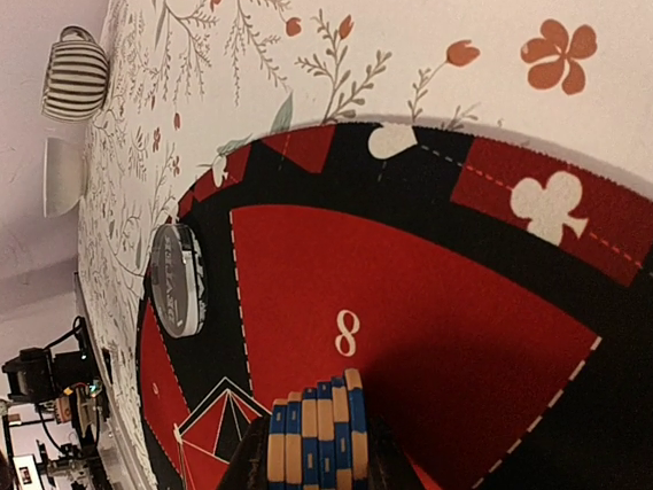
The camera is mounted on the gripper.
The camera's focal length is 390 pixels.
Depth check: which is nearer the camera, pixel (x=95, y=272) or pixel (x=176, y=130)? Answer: From the camera's viewpoint, the closer of pixel (x=95, y=272) and pixel (x=176, y=130) is pixel (x=176, y=130).
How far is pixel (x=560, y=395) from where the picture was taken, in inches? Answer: Measured from the camera, pixel (x=560, y=395) is 2.5 inches away.
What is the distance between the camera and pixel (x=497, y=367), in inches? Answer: Pixel (x=497, y=367) has a depth from the camera of 3.0 inches.
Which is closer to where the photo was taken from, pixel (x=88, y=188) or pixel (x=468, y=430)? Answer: Between pixel (x=88, y=188) and pixel (x=468, y=430), the one closer to the camera is pixel (x=468, y=430).
